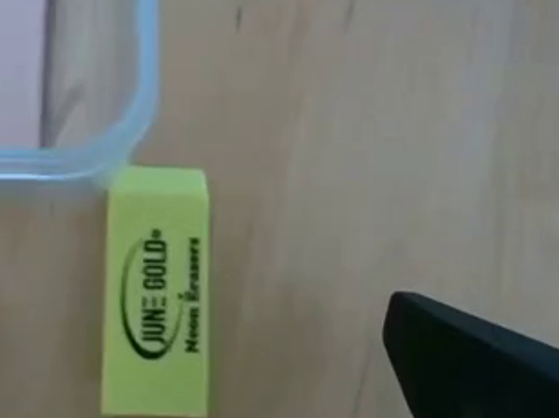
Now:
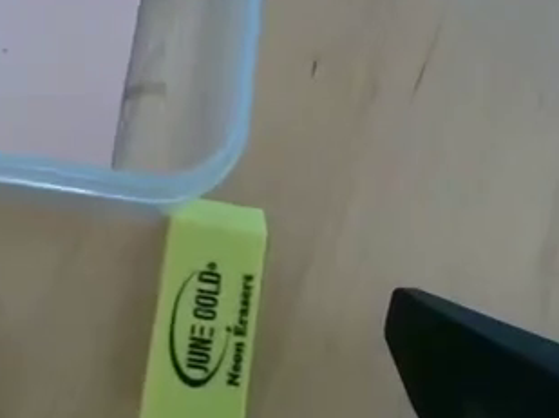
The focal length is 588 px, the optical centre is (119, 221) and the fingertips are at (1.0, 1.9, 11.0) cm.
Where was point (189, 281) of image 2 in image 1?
[134, 253]
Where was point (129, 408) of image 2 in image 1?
[92, 388]
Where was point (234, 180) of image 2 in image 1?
[156, 134]
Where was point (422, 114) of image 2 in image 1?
[354, 51]
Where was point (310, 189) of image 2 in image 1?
[247, 142]
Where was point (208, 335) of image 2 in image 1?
[161, 305]
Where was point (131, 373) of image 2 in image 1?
[90, 354]
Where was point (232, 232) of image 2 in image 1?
[172, 196]
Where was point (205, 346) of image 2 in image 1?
[159, 317]
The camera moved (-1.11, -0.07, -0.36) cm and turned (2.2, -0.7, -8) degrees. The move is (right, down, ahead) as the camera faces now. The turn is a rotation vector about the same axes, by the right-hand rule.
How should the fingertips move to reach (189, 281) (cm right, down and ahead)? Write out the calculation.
Match in image 1: (134, 253)
Lens distortion: small
With the camera's turn undone = (134, 253) rotated by (-2.2, 0.7, 8) degrees = (135, 278)
Disparity in x = 135 − 189 = -54 px
Pixels from centre = 135 − 119 = 16 px
Depth = (focal length × move right − pixels from centre × move ahead) ÷ disparity = (588 × (-1.11) − 16 × (-0.36)) ÷ (-54) = (-652.68 − (-5.76)) ÷ (-54) = -646.92 ÷ (-54) = 12.0 cm
Right of the camera = (x − centre x) × depth ÷ focal length = (189 − 119) × 12.0 ÷ 588 = 1.4 cm
Down from the camera = (y − centre y) × depth ÷ focal length = (281 − 221) × 12.0 ÷ 588 = 1.2 cm
Offset = (right, down, depth) − fingertips = (1.4, 1.2, 12.0) − (1.0, 1.9, 11.0) = (0.4, -0.7, 1.0) cm
Between the fingers? maybe
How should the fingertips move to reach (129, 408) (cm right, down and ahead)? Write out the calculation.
Match in image 1: (92, 388)
Lens distortion: small
With the camera's turn undone = (92, 388) rotated by (-2.2, 0.7, 8) degrees = (74, 408)
Disparity in x = 74 − 129 = -55 px
Pixels from centre = 74 − 119 = -45 px
Depth = (focal length × move right − pixels from centre × move ahead) ÷ disparity = (588 × (-1.11) − (-45) × (-0.36)) ÷ (-55) = (-652.68 − 16.2) ÷ (-55) = -668.88 ÷ (-55) = 12.2 cm
Right of the camera = (x − centre x) × depth ÷ focal length = (129 − 119) × 12.2 ÷ 588 = 0.2 cm
Down from the camera = (y − centre y) × depth ÷ focal length = (408 − 221) × 12.2 ÷ 588 = 3.9 cm
Offset = (right, down, depth) − fingertips = (0.2, 3.9, 12.2) − (1.0, 1.9, 11.0) = (-0.8, 2.0, 1.2) cm
Between the fingers? no
